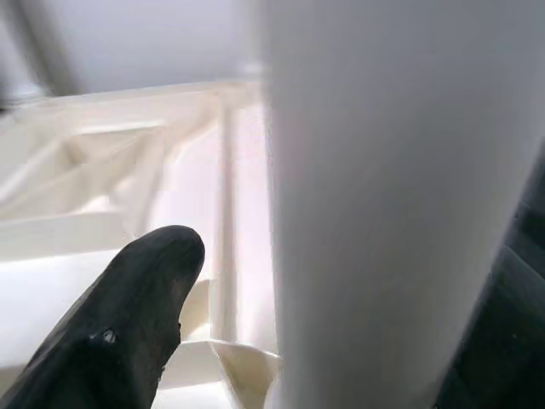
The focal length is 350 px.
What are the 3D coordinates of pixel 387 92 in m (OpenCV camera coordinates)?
(0.023, -0.021, 0.067)

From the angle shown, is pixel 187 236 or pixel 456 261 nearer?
pixel 456 261

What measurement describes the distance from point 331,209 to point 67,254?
0.752 feet

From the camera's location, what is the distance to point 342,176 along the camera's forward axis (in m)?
0.063

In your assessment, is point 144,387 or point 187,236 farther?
point 187,236

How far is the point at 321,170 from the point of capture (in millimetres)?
66

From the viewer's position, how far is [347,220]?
0.202ft

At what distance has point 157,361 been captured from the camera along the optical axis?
0.066m

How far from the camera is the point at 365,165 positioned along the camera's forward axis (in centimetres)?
6.2

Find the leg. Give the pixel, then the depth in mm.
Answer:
(383,196), 60 mm

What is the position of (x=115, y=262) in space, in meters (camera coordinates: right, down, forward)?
(-0.033, 0.013, 0.072)

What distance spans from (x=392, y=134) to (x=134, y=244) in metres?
0.061

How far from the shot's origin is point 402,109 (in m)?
0.068

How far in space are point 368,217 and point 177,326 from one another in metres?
0.048

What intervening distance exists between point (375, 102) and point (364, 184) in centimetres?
1.7

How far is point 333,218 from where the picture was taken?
63mm

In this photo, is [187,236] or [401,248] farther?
[187,236]

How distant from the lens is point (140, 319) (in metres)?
0.063
